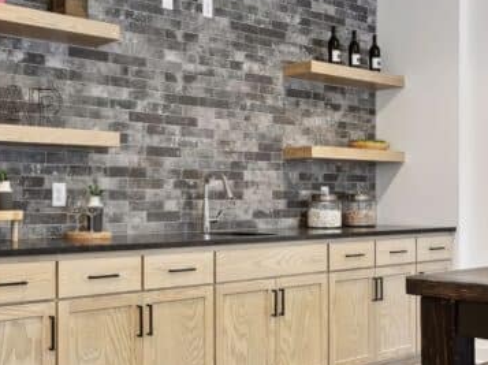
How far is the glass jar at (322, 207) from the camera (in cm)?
495.3
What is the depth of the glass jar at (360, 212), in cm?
533.2
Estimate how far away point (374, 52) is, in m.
5.453
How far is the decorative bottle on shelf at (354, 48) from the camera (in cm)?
525.8
